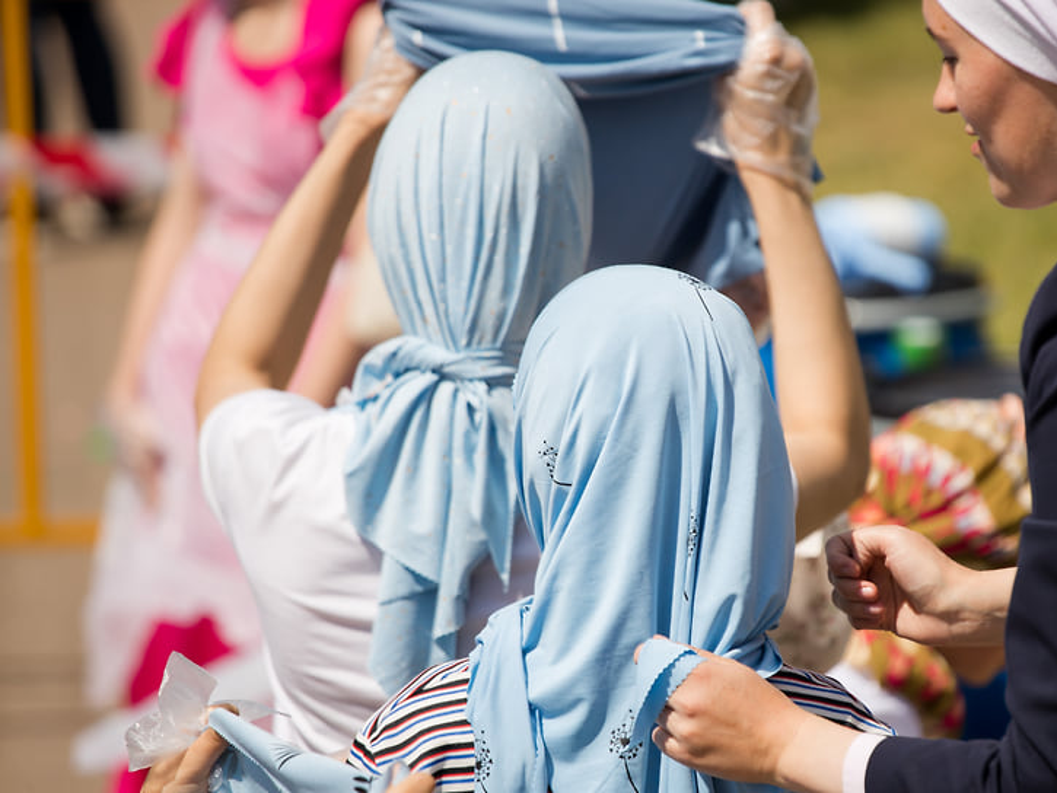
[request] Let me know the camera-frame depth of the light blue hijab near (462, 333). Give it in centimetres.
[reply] 186.1
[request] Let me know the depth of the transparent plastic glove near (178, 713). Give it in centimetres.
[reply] 171.1
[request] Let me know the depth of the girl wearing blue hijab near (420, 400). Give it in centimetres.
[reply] 186.5
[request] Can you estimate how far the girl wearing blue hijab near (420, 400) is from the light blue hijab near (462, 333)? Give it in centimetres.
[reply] 6.5
